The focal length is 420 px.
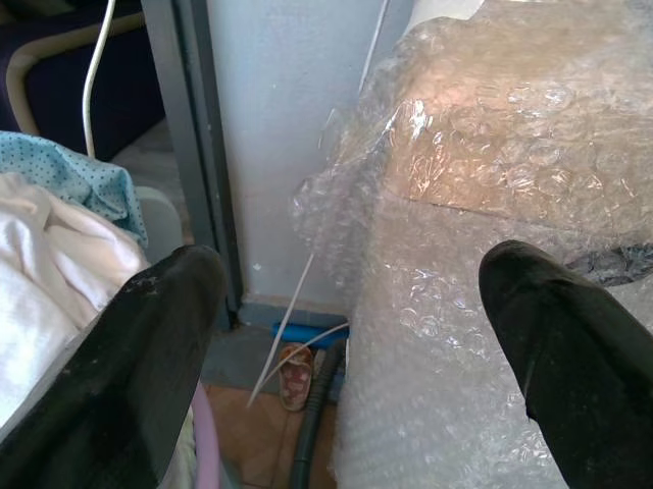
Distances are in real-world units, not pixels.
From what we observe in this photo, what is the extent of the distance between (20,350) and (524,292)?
198 mm

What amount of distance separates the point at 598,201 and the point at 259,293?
921mm

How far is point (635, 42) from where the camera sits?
5.73 inches

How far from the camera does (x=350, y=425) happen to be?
1.015 ft

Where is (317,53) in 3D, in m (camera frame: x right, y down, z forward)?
(-0.022, -0.323, 0.694)

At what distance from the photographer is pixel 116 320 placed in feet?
0.21

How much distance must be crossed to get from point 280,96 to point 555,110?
67.2 cm

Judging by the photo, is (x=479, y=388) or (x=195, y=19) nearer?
(x=479, y=388)

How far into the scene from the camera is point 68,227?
25.9 cm

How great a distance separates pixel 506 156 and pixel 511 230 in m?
0.03

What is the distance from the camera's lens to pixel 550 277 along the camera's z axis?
7.9 cm

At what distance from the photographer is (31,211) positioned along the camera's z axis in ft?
0.79

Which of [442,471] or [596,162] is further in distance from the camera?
[442,471]

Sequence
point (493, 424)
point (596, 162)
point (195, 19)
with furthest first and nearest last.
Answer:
point (195, 19) > point (493, 424) > point (596, 162)

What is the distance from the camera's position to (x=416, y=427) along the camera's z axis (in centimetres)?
22.4

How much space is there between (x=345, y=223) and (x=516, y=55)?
0.344 ft

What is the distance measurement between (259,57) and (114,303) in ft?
2.37

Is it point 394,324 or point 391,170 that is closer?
point 391,170

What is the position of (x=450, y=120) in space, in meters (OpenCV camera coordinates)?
(0.043, -0.044, 0.148)

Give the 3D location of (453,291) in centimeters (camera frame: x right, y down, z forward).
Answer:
(5.2, 2.0, 17.7)

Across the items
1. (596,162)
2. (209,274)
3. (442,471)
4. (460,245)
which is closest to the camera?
(209,274)

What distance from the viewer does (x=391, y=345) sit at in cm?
21.9

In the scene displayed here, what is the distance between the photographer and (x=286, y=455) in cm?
87.5
